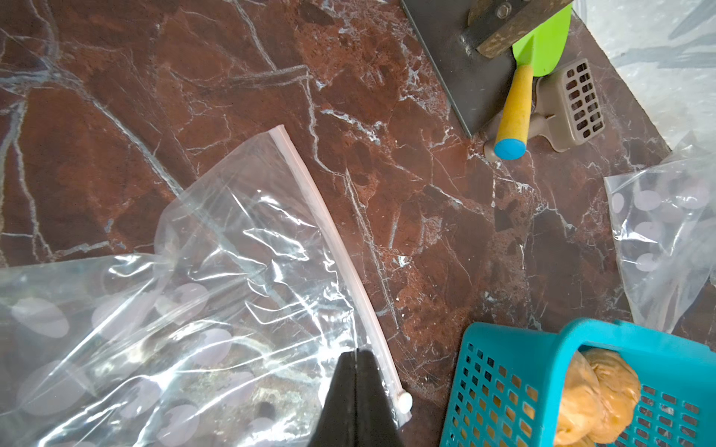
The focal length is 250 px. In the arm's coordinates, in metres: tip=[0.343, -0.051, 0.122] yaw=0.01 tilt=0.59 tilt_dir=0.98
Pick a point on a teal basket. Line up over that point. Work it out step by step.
Teal basket: at (505, 396)
Going straight down, the gripper lands at: (306, 291)
Error right in the image: about 0.132 m
Error up in the image: about -0.067 m
Image right, in the arm's axes = (cos(yaw), sin(yaw)) = (cos(0.01), sin(0.01)) = (1.000, 0.010)
Image up, in the arm's axes = (-sin(yaw), cos(yaw)) = (-0.010, 1.000)
Move = error right * image right + error up * image up = 0.132 * (1.000, 0.010) + (-0.067) * (-0.010, 1.000) = (0.133, -0.066) m
Target = tip + move = (0.343, -0.051) + (0.133, -0.066) = (0.476, -0.117) m
Length of the move = sqrt(0.133^2 + (-0.066)^2) = 0.148 m
Lined up already (within 0.02 m)? 0.148 >= 0.02, so no
